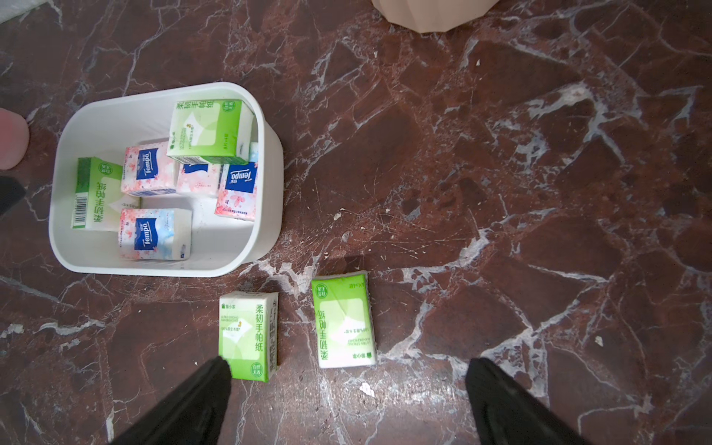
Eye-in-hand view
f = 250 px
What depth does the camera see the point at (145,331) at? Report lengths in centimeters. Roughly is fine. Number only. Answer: 30
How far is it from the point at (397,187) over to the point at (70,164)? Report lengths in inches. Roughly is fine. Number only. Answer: 14
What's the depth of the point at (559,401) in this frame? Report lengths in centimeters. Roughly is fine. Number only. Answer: 21
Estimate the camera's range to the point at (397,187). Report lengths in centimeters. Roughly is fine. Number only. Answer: 25
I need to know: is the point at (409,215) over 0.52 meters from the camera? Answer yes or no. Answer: No.
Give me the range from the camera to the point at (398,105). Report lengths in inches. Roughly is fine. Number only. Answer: 10
